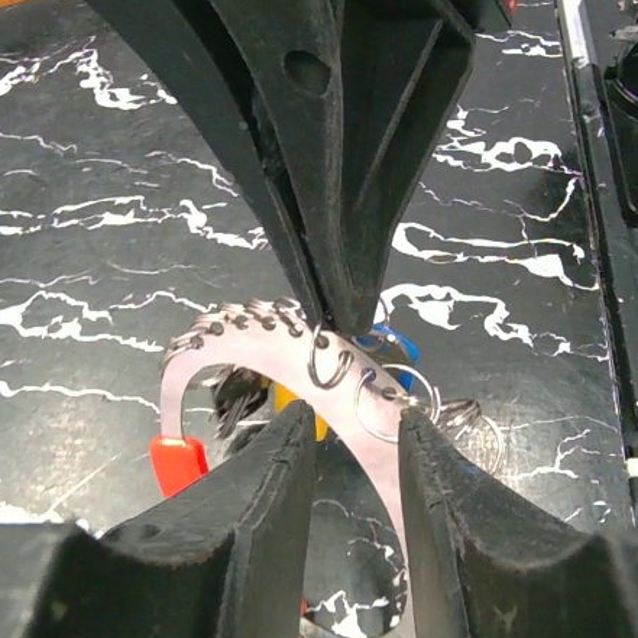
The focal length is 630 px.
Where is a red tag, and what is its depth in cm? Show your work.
Position in the image: (178, 453)
Endpoints: (154, 468), (204, 458)
Size in pixels = sqrt((204 - 154)^2 + (468 - 458)^2) = 51 px
Physical size: about 1.7 cm
Depth = focal length * physical size / size in pixels = 630 * 1.7 / 51 = 21.0 cm
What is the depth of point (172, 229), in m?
0.31
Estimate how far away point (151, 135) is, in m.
0.34
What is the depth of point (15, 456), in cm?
25.1
